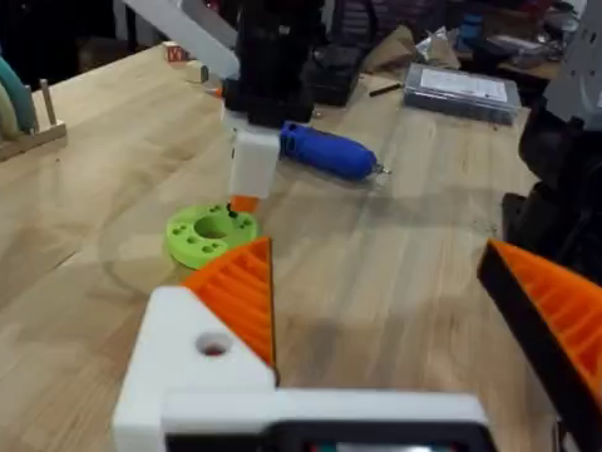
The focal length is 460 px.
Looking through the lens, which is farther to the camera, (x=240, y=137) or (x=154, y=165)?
(x=154, y=165)

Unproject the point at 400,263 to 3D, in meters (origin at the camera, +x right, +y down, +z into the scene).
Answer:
(0.098, 0.037, 0.460)

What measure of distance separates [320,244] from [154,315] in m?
0.337

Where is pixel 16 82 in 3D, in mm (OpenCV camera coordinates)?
(-328, -166, 509)

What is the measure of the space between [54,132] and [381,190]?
1.401ft

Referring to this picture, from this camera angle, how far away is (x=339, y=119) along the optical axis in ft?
2.449

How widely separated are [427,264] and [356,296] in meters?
0.095

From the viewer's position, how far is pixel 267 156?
36.0 cm

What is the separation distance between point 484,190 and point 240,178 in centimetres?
36.8

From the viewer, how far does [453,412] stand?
0.333ft

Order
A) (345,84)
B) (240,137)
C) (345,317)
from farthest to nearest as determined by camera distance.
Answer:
(345,84) > (345,317) > (240,137)

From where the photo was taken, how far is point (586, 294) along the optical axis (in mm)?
171

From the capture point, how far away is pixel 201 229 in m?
0.446

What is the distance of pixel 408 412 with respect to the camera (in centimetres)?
10.1

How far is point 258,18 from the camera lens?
302 millimetres

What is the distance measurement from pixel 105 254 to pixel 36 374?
133mm

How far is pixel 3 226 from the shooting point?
0.426m

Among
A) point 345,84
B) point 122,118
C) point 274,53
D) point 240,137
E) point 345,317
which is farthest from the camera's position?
point 345,84

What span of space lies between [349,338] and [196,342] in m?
0.256

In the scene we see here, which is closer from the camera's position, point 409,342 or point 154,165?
point 409,342

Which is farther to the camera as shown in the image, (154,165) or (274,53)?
(154,165)

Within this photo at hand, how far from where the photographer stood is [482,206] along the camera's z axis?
0.572 m

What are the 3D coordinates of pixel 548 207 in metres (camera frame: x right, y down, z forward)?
(0.226, -0.017, 0.433)
